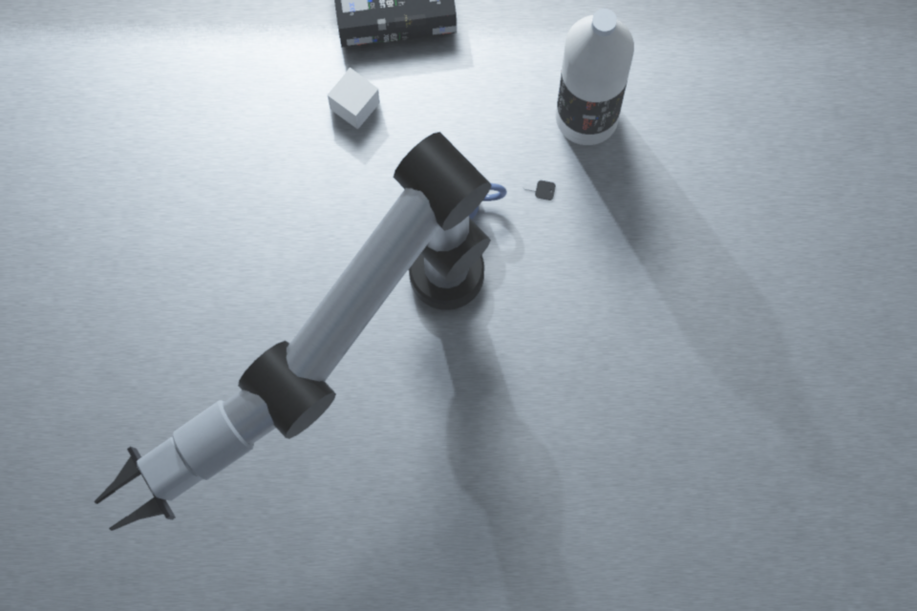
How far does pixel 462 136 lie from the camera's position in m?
2.477

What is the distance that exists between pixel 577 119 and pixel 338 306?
52.5 cm

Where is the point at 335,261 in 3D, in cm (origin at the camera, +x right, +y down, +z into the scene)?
(-16.7, -6.0, 242.7)

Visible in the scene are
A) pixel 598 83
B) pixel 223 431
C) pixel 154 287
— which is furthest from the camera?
pixel 154 287

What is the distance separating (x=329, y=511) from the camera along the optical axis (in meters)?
2.333

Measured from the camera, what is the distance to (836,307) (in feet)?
7.903

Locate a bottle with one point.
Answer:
[593, 77]

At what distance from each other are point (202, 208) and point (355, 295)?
487 millimetres

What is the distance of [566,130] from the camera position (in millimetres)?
2452

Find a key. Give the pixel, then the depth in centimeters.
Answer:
[543, 189], 245.2 centimeters

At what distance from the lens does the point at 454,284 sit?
2.373 metres

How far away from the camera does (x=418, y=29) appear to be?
249.0 cm

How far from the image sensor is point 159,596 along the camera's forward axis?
230.3 centimetres

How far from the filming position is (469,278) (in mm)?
2384

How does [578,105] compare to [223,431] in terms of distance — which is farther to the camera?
[578,105]

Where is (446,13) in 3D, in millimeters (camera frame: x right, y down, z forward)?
(-16, -402, 2462)

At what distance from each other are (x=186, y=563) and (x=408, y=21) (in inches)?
31.20

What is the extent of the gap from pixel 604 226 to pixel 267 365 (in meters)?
0.601
